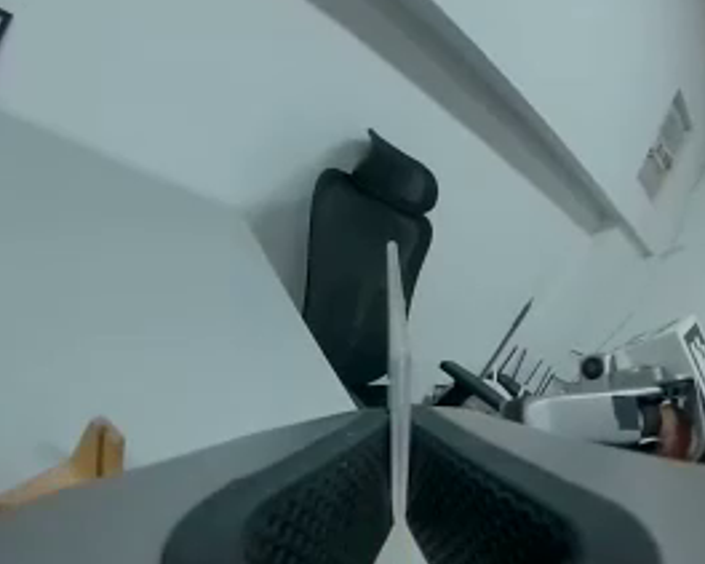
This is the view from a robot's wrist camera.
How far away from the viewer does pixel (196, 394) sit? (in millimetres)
I'd estimate 378 millimetres.
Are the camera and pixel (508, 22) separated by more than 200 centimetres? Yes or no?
no
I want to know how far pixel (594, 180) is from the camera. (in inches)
Maybe 54.5 inches.
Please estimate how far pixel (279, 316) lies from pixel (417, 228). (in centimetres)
They're about 67.8 centimetres apart.
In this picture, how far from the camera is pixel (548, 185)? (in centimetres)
Approximately 146.5 centimetres.
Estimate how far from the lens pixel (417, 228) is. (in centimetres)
118.2 centimetres.
